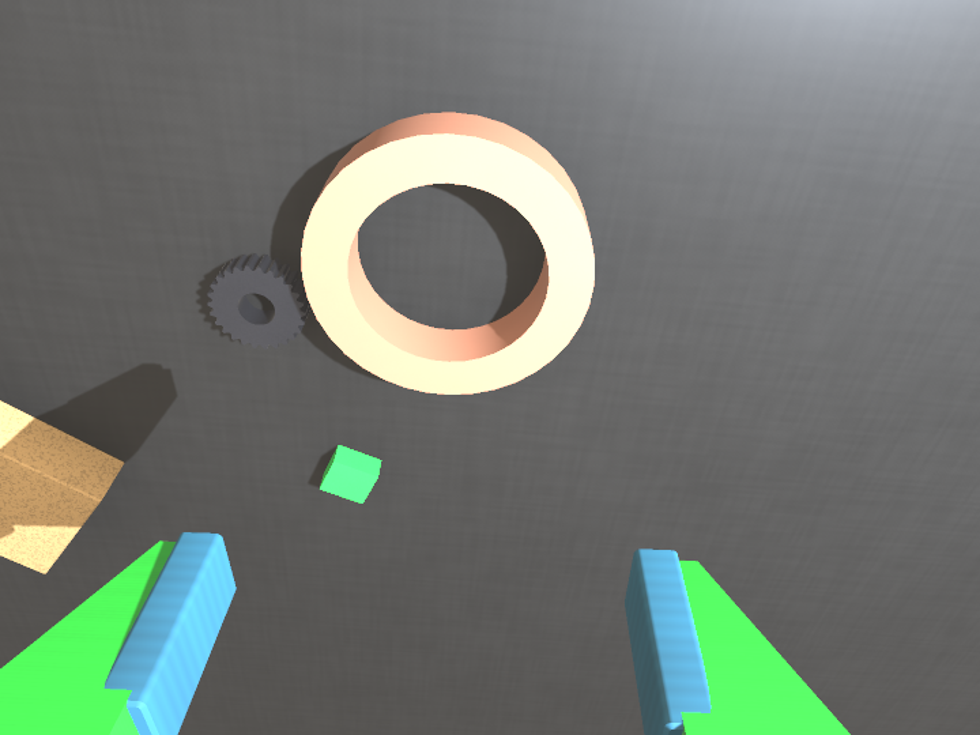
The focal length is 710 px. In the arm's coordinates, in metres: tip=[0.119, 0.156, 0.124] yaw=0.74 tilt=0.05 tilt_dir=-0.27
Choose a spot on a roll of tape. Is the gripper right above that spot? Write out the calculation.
Roll of tape: at (459, 161)
Going straight down, the gripper lands at: (466, 170)
Gap right in the picture ≈ -0.003 m
Gap up in the picture ≈ 0.003 m
Picture right, in the arm's axes = (cos(yaw), sin(yaw)) = (cos(0.74), sin(0.74)) = (0.738, 0.674)
Picture up, in the arm's axes = (-sin(yaw), cos(yaw)) = (-0.674, 0.738)
Move = gap right × picture right + gap up × picture up = -0.003 × (0.738, 0.674) + 0.003 × (-0.674, 0.738) = (-0.004, 0.000) m
Goal = tip + move = (0.119, 0.156) + (-0.004, 0.000) = (0.115, 0.156) m
Length of the move = √((-0.004)² + 0.000²) = 0.004 m
Lined up (within 0.02 m)? 0.004 < 0.02, so yes
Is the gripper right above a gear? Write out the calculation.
Gear: at (266, 285)
Going straight down, the gripper lands at: (466, 170)
Gap right in the picture ≈ -0.082 m
Gap up in the picture ≈ -0.054 m
Picture right, in the arm's axes = (cos(yaw), sin(yaw)) = (cos(0.74), sin(0.74)) = (0.738, 0.674)
Picture up, in the arm's axes = (-sin(yaw), cos(yaw)) = (-0.674, 0.738)
Move = gap right × picture right + gap up × picture up = -0.082 × (0.738, 0.674) + (-0.054) × (-0.674, 0.738) = (-0.024, -0.095) m
Goal = tip + move = (0.119, 0.156) + (-0.024, -0.095) = (0.095, 0.061) m
Length of the move = √((-0.024)² + (-0.095)²) = 0.098 m
Lined up (within 0.02 m)? 0.098 ≥ 0.02, so no
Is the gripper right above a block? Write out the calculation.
Block: at (350, 474)
Going straight down, the gripper lands at: (466, 170)
Gap right in the picture ≈ -0.058 m
Gap up in the picture ≈ -0.158 m
Picture right, in the arm's axes = (cos(yaw), sin(yaw)) = (cos(0.74), sin(0.74)) = (0.738, 0.674)
Picture up, in the arm's axes = (-sin(yaw), cos(yaw)) = (-0.674, 0.738)
Move = gap right × picture right + gap up × picture up = -0.058 × (0.738, 0.674) + (-0.158) × (-0.674, 0.738) = (0.064, -0.156) m
Goal = tip + move = (0.119, 0.156) + (0.064, -0.156) = (0.183, 0.000) m
Length of the move = √(0.064² + (-0.156)²) = 0.169 m
Lined up (within 0.02 m)? 0.169 ≥ 0.02, so no
